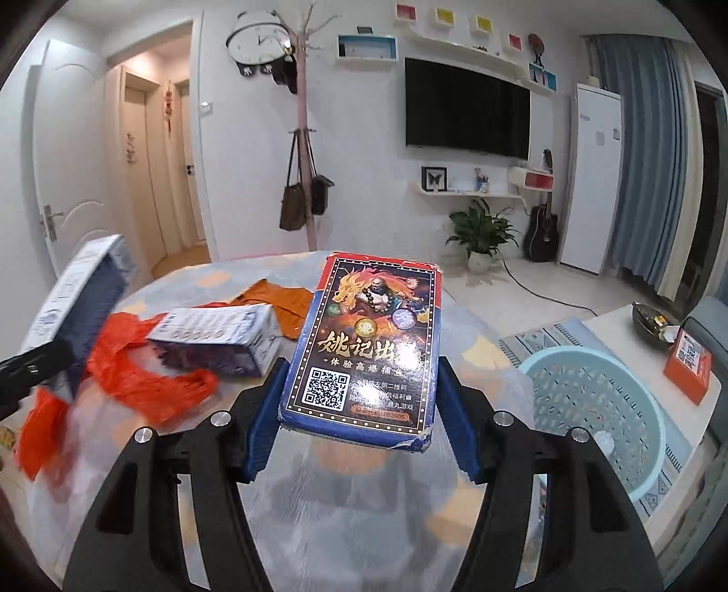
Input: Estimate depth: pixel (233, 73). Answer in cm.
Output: Approximately 112.8 cm.
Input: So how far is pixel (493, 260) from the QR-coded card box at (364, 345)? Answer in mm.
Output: Approximately 2256 mm.
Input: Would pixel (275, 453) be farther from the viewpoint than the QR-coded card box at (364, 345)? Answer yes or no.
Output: Yes.
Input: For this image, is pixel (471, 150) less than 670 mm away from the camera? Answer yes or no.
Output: No.
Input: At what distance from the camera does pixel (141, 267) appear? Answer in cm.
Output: Approximately 178.4 cm.
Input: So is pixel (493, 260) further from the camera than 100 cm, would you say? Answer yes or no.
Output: Yes.
